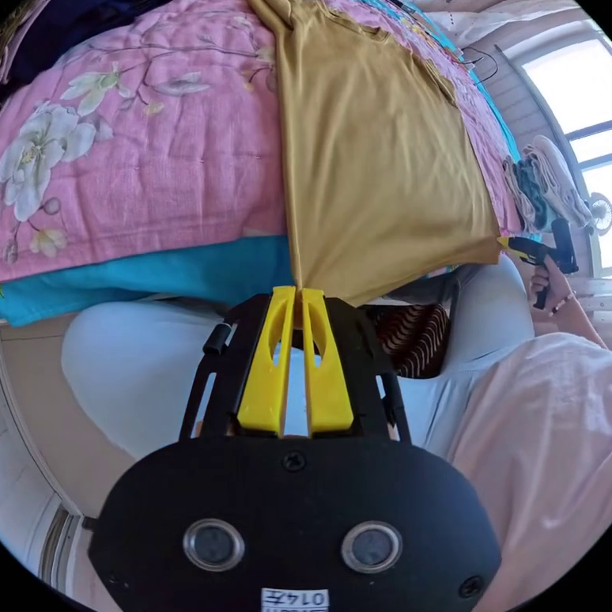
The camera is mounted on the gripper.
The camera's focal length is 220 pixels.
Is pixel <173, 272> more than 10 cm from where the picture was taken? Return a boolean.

true

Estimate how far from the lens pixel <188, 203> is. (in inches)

6.7 in

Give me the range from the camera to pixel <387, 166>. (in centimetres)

25.3 cm

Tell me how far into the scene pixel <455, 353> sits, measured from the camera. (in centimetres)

35.5 cm

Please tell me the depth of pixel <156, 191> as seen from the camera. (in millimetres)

154 mm

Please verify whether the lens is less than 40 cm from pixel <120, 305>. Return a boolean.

true

